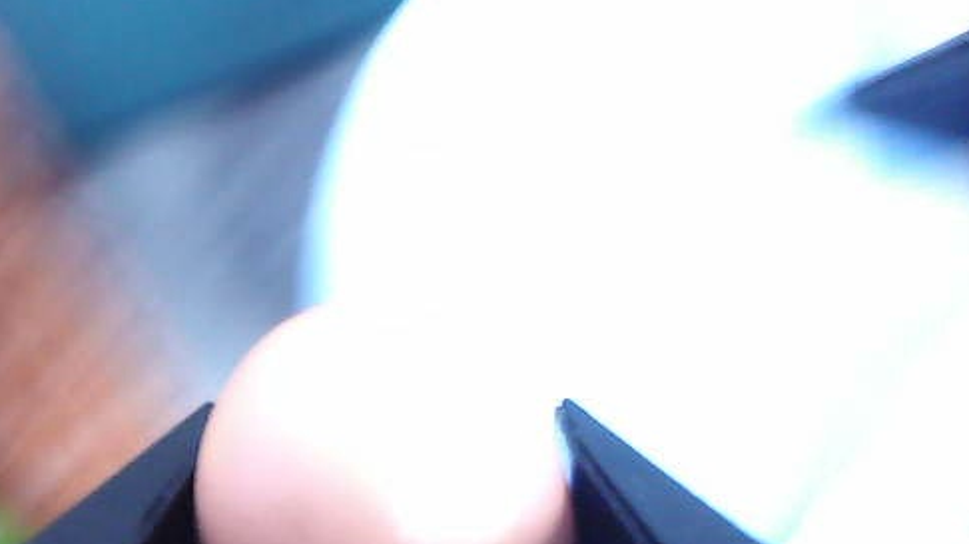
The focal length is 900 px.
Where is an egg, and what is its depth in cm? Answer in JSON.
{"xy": [383, 507], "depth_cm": 8.9}
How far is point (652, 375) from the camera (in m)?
0.23
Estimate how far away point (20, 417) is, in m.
0.27
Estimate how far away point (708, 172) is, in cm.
23.9
